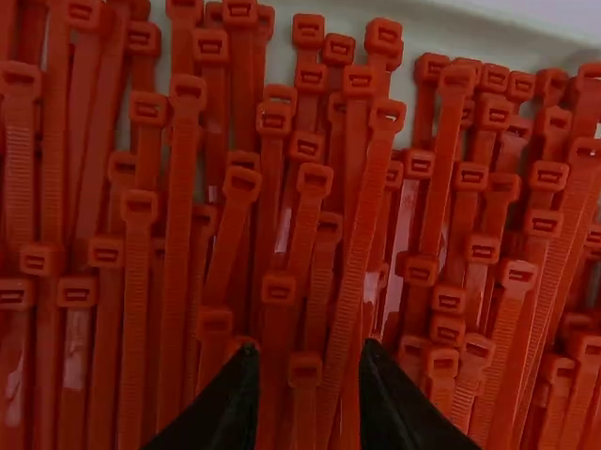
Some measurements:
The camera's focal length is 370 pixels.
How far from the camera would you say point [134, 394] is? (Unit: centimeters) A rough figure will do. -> 10 cm
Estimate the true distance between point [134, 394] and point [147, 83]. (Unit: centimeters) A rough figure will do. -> 8 cm
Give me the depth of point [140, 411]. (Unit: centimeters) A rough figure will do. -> 10 cm
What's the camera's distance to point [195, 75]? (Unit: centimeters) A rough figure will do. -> 10 cm
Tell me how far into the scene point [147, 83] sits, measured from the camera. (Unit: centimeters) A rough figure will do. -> 10 cm
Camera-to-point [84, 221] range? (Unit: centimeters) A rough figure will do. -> 10 cm
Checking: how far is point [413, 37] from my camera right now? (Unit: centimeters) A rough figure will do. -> 11 cm
